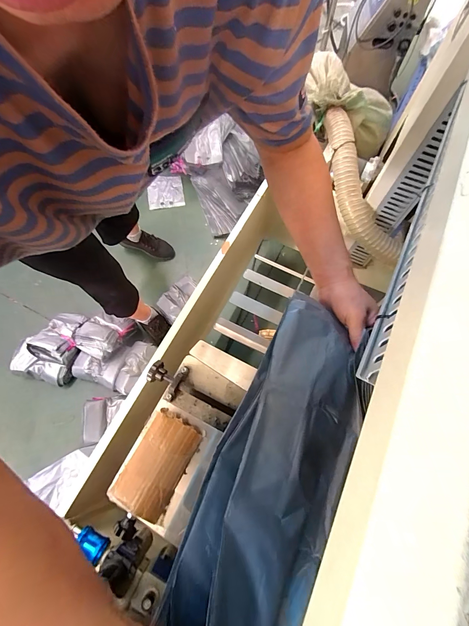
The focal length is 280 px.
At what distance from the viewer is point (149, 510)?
0.424 meters

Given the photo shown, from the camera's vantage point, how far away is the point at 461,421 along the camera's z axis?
0.479 ft

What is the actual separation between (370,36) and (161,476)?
1.722 meters

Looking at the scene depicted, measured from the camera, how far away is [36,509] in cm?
20.8

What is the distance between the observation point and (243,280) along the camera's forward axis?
3.887ft

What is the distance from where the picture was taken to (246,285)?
118.6 centimetres

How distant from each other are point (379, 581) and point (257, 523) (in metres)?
0.166

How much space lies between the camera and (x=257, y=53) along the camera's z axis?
0.780 feet

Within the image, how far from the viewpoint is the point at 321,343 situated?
335mm

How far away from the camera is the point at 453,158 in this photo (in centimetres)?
23.9

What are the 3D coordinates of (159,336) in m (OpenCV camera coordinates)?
(-0.287, 0.089, 1.057)

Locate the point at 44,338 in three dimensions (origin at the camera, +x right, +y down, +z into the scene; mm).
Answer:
(-675, 90, 984)

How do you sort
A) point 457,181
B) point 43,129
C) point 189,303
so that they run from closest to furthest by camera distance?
1. point 43,129
2. point 457,181
3. point 189,303

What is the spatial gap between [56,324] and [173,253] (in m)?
0.547

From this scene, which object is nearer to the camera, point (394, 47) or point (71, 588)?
point (71, 588)

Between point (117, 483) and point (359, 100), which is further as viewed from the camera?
point (359, 100)

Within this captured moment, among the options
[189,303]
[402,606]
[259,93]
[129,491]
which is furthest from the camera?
[189,303]

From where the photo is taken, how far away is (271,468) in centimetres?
27.7

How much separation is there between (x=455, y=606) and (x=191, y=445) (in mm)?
396

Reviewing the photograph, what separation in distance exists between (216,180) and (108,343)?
86.8cm

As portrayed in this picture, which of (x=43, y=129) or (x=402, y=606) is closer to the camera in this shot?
(x=402, y=606)

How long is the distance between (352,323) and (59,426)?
3.483 feet

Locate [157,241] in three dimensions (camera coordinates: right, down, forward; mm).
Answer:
(-333, -307, 1197)
